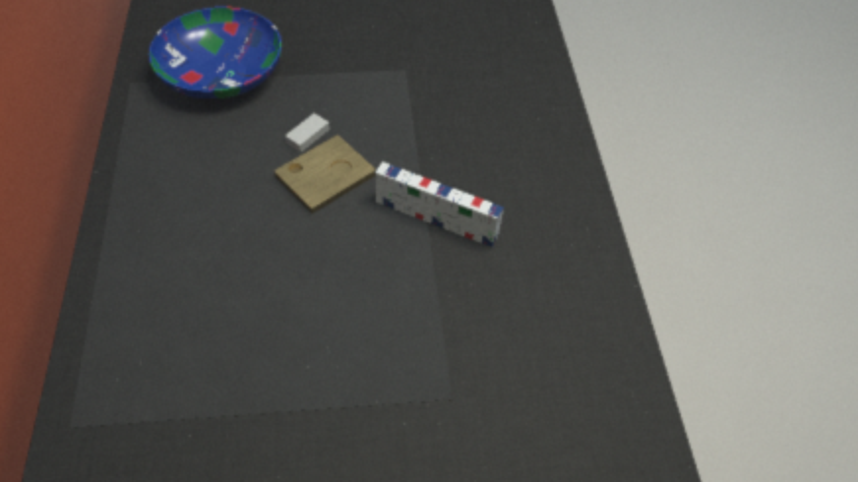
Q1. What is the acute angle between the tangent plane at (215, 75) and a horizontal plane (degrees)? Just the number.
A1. 0

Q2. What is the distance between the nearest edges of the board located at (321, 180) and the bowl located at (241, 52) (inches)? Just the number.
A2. 6

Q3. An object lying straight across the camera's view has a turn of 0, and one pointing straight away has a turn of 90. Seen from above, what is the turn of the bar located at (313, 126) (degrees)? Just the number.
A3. 52

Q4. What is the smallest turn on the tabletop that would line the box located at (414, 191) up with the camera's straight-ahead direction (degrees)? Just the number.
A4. 69

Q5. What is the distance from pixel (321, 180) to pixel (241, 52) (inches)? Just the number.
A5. 13

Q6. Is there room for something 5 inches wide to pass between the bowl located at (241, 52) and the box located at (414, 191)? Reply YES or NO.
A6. YES

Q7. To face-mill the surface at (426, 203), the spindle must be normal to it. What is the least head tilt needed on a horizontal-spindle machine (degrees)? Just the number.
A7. 1

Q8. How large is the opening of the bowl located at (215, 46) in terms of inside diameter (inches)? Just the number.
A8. 8

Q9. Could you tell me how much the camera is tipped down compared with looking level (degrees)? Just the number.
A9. 52

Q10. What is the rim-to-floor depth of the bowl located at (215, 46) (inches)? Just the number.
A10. 2

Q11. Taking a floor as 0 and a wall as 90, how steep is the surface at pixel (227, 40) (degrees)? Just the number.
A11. 27

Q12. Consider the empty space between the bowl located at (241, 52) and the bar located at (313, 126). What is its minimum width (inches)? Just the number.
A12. 4

